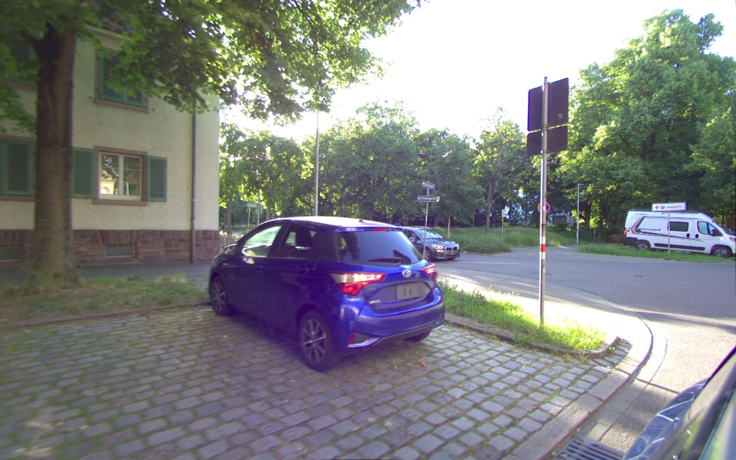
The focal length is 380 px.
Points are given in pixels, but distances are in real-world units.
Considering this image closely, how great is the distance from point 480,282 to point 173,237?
945 cm

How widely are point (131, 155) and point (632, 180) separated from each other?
96.6 feet

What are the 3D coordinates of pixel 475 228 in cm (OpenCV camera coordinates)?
(1201, 26, 4074)

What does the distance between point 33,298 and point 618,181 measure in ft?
112

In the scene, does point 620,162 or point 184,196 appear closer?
point 184,196

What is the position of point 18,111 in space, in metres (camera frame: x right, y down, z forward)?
(-6.55, -2.09, 7.23)

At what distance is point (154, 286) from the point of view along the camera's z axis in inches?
280

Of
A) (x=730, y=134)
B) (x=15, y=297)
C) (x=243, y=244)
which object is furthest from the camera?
(x=730, y=134)

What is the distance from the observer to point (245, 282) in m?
4.95

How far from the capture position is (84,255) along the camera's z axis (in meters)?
10.7

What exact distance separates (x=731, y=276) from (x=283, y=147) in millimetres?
22171

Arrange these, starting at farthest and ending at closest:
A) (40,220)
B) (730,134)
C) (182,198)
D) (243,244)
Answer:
1. (730,134)
2. (182,198)
3. (40,220)
4. (243,244)

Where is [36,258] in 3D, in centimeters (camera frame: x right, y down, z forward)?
(-541, 52, 631)

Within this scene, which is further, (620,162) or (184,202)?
(620,162)

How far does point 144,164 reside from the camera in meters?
11.6

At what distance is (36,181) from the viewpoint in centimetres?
636

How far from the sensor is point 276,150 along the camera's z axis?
24740mm

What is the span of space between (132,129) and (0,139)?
297 cm

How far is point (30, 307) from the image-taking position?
17.9 feet

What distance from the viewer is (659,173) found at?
1086 inches

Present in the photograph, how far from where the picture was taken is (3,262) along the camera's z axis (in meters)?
9.65

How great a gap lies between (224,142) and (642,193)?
30.3 m

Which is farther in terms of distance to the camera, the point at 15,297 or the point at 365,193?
the point at 365,193
